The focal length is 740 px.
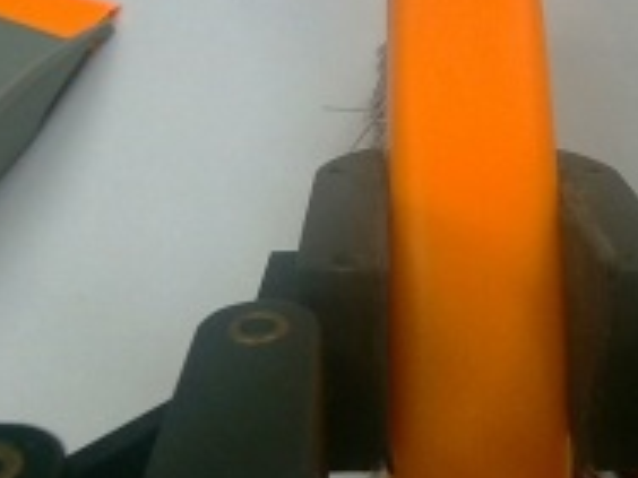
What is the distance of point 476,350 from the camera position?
0.276 feet

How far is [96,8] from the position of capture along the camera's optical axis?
8.24 inches

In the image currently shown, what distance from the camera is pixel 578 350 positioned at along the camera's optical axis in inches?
3.19

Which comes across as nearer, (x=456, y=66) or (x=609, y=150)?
(x=456, y=66)

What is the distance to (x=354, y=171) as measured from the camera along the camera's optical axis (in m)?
0.10

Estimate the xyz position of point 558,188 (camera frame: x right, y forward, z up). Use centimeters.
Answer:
(3.0, 9.0, 0.6)

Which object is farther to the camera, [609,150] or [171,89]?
[171,89]

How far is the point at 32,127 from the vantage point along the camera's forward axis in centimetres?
20.0

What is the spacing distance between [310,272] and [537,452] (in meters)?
0.03

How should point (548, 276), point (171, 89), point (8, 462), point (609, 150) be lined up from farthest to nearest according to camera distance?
point (171, 89), point (609, 150), point (548, 276), point (8, 462)

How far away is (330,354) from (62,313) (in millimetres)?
126

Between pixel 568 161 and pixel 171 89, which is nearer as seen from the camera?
pixel 568 161

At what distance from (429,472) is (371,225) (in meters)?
0.03

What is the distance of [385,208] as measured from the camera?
0.09 metres

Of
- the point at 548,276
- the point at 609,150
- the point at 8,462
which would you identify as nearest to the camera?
the point at 8,462

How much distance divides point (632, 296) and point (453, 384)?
0.075 feet

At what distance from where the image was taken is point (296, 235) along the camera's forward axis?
0.565 feet

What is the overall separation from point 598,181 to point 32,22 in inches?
6.85

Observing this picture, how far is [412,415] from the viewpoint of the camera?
8.4cm

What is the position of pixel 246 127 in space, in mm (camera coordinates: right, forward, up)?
(-17, 186, 28)

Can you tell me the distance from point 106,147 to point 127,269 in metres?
0.04

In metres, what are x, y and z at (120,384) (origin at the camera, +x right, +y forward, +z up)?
(-0.044, 0.176, -0.033)

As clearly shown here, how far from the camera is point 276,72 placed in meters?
0.19
